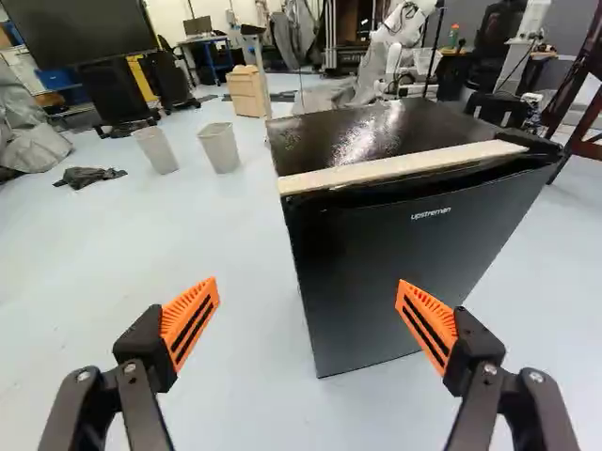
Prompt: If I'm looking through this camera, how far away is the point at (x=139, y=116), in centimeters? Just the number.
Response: 359.0

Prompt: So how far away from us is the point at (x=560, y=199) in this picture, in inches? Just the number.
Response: 61.1

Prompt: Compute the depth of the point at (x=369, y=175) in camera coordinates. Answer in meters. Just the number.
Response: 0.354

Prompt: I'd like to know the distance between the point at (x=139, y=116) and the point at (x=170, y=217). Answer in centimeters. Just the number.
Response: 306.0

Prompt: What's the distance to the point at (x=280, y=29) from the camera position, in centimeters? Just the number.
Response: 655.4

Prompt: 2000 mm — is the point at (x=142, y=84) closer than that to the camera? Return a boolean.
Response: False

